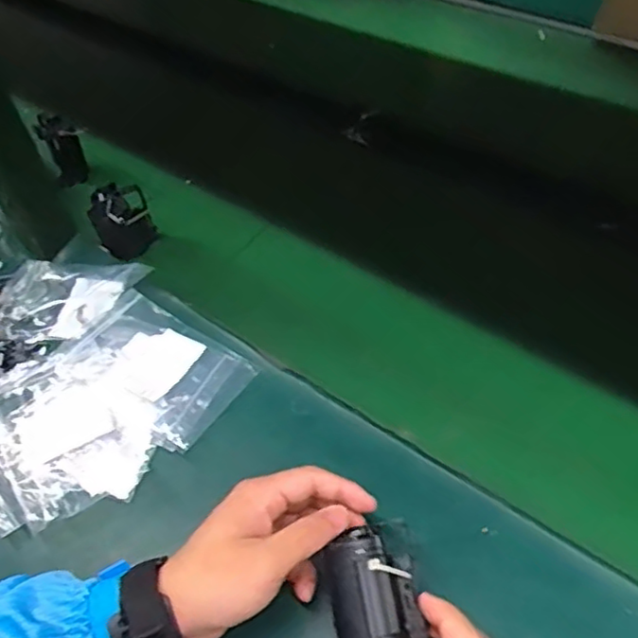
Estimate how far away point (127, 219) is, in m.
0.64
